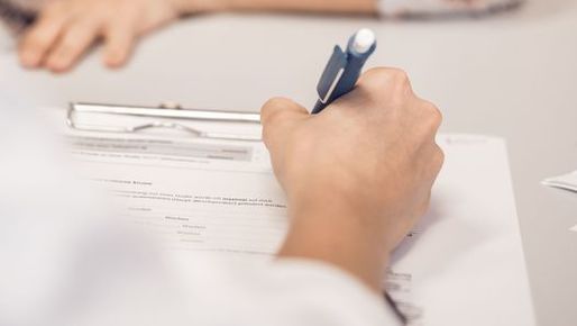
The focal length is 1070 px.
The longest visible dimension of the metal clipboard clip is 11.1 cm.
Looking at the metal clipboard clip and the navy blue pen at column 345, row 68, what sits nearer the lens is the navy blue pen.
